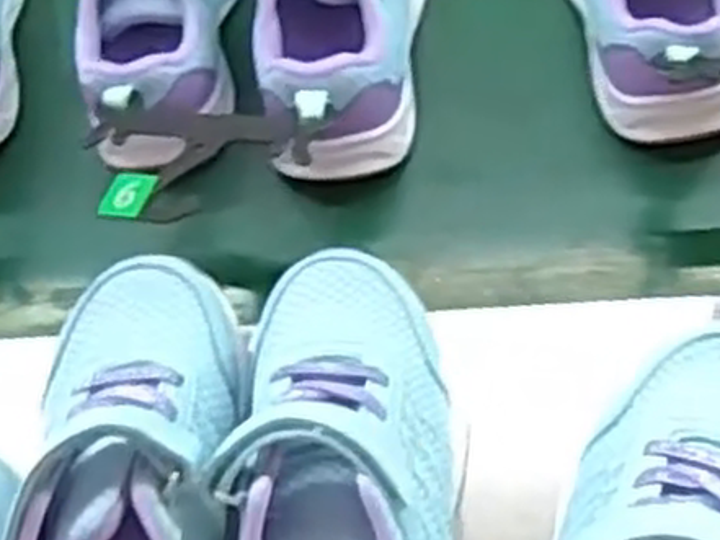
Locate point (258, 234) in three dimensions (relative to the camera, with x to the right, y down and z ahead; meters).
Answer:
(-0.050, -0.018, 0.585)

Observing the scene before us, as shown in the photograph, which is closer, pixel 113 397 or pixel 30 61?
pixel 113 397

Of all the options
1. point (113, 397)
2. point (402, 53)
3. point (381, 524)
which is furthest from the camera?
point (402, 53)

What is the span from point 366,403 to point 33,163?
0.28 metres

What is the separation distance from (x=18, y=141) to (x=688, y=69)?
12.84 inches

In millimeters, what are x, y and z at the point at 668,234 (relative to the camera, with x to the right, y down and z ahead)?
(148, -17, 567)

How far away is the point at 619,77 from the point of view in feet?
1.66

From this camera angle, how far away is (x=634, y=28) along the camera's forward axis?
48.7 centimetres

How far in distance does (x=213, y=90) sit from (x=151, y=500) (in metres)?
0.23

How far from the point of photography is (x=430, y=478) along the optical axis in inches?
15.60

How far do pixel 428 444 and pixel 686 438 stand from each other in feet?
0.28

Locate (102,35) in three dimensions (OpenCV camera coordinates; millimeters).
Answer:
(-118, -108, 544)

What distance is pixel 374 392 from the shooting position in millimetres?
401

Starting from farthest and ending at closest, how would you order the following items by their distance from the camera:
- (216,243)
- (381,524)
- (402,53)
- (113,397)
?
(216,243) > (402,53) > (113,397) > (381,524)

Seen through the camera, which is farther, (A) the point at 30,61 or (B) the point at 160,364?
(A) the point at 30,61

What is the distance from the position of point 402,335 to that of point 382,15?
15.5cm

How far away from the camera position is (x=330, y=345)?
42.4 cm

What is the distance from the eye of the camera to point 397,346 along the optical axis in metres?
0.42

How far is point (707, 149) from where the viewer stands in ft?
1.76

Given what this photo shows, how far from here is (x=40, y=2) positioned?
0.62m

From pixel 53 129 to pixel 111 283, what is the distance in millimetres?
182

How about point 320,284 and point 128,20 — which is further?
point 128,20

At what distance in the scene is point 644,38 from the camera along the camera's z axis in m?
0.48
